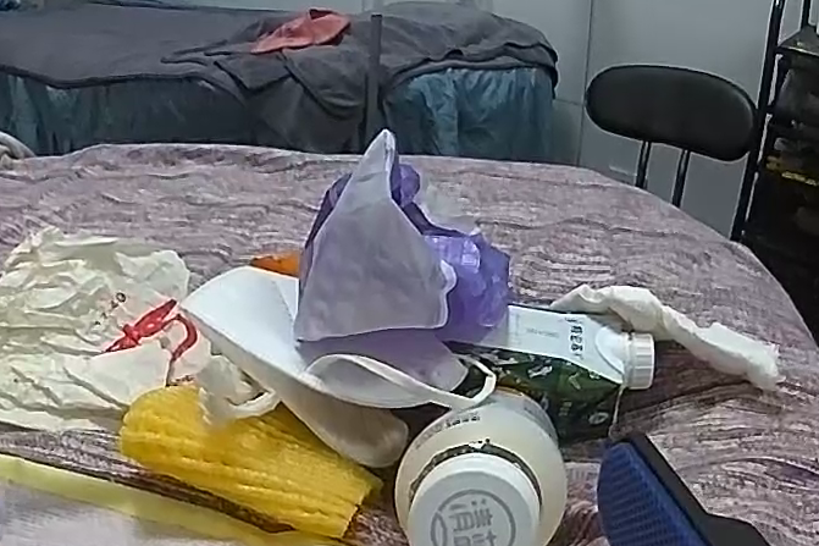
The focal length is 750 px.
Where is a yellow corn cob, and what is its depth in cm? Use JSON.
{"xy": [238, 465], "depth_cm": 25.4}
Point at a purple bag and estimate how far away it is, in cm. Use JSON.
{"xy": [385, 258], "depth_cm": 26.7}
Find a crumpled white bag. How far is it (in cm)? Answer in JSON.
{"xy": [55, 343], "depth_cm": 35.8}
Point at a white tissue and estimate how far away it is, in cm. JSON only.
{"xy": [678, 331], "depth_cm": 32.9}
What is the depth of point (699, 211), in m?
1.194
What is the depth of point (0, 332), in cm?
35.2
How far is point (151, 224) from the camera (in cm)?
56.4
